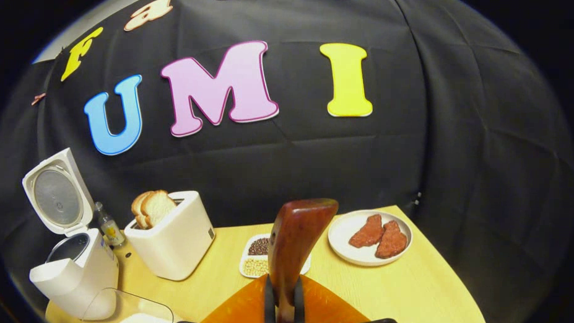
**Question:** Is pixel <361, 136> more than 26 centimeters from where the picture was taken? True or false?
**Answer:** true

**Question:** Would you say pixel <269, 142> sits under 90 centimeters away from the camera? True or false?
**Answer:** true

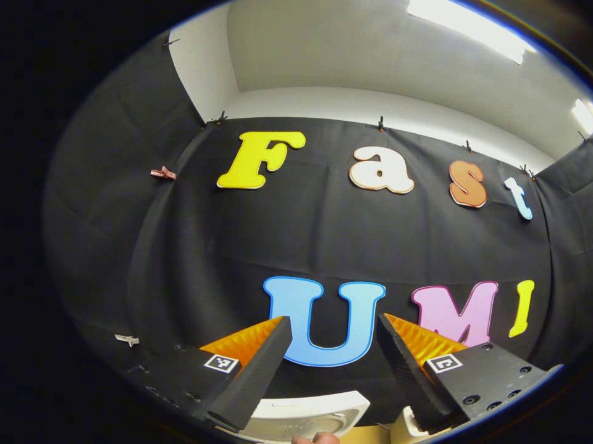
**Question:** Is pixel <214, 264> more than 20 centimeters from where the picture was taken? True or false?
**Answer:** true

**Question:** Would you say pixel <185, 323> sits under 20 centimeters away from the camera? True or false?
**Answer:** false

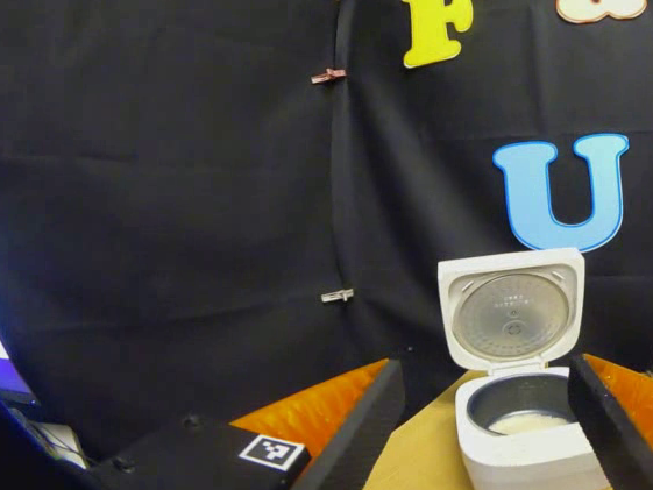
**Question:** Is pixel <215, 278> more than 60 centimeters from where the picture was taken? True or false?
**Answer:** true

**Question:** Would you say pixel <275, 286> sits under 200 centimeters away from the camera? True or false?
**Answer:** true

